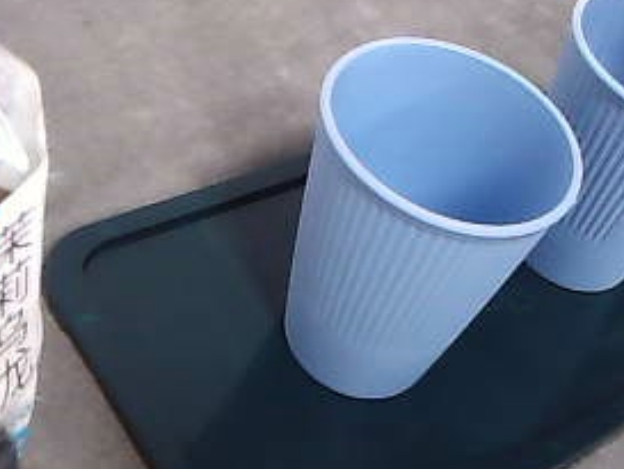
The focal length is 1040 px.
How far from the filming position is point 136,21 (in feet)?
1.59

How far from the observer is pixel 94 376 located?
359 mm

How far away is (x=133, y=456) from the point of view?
0.35 metres

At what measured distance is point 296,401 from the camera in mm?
368

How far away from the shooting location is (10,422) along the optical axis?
237mm

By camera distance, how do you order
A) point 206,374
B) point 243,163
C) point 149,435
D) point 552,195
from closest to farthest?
point 552,195 → point 149,435 → point 206,374 → point 243,163

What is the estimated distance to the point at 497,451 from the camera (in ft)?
1.23

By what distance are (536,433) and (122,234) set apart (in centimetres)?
17.1

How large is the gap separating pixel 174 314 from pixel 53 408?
55mm

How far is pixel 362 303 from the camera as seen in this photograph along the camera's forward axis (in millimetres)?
325

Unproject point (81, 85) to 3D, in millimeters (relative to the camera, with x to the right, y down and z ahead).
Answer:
(-100, -64, 451)

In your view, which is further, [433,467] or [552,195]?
[433,467]

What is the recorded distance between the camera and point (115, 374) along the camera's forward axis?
356 millimetres

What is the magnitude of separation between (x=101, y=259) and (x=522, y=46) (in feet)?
0.88

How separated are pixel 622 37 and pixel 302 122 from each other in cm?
14.5

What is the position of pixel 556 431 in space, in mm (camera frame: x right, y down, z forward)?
(91, 73, 384)

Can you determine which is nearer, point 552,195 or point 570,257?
point 552,195

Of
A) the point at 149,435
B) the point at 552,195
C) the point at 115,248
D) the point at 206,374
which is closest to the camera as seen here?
the point at 552,195

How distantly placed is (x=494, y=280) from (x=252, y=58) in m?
0.21

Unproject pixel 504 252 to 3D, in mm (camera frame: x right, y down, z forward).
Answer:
(56, 5, 301)

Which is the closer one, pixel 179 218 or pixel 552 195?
pixel 552 195

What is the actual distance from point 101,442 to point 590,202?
19.6cm

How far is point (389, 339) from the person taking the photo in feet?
1.10
